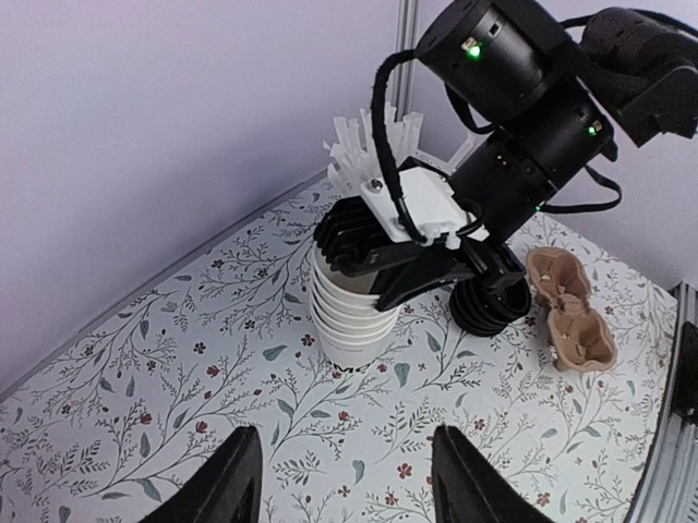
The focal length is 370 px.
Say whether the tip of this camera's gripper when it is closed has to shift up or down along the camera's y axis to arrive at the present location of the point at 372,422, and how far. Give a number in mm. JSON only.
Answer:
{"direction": "down", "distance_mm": 135}

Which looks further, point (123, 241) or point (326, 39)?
point (326, 39)

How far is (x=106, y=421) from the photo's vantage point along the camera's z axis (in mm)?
365

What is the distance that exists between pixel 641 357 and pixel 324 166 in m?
0.679

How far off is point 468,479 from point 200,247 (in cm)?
58.5

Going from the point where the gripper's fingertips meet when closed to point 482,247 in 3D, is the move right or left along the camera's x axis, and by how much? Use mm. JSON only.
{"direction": "right", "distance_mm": 79}

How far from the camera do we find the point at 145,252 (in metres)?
0.507

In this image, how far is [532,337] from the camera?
468mm

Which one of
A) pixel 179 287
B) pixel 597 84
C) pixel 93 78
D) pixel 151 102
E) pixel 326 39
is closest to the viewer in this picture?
pixel 597 84

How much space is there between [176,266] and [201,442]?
0.954 feet

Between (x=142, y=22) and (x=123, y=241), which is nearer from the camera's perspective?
(x=142, y=22)

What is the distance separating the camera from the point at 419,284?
239 millimetres

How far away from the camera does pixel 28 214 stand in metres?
0.330

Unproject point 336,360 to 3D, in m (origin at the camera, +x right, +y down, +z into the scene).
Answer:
(-0.011, 0.118, 0.412)

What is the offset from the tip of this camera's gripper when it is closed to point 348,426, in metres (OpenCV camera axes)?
(0.002, 0.139, 0.293)

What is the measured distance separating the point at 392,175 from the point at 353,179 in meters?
0.200

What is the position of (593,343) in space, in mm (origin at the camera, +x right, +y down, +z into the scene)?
(345, 122, 430)

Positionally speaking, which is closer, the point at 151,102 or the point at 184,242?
the point at 151,102

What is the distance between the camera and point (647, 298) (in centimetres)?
51.2

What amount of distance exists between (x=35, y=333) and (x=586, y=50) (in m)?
0.676

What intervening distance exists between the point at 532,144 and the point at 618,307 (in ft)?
1.599

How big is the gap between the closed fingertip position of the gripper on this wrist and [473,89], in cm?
17.3

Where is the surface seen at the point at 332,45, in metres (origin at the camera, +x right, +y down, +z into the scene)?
(-0.024, -0.367, 0.576)

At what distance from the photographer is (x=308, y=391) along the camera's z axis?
0.415 m

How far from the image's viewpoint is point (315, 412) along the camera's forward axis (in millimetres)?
397

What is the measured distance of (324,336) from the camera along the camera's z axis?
36.2 cm

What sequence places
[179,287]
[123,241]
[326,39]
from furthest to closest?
[326,39] → [179,287] → [123,241]
